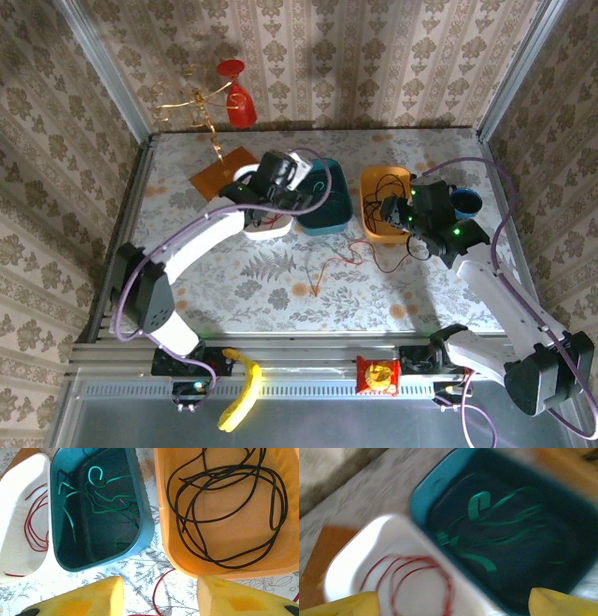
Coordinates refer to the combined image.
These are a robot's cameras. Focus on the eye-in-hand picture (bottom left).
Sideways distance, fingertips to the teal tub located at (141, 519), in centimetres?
left: 2.1 cm
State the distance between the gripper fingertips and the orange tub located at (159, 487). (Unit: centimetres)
about 18.4 cm
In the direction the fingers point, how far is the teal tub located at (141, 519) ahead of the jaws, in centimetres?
about 16.4 cm
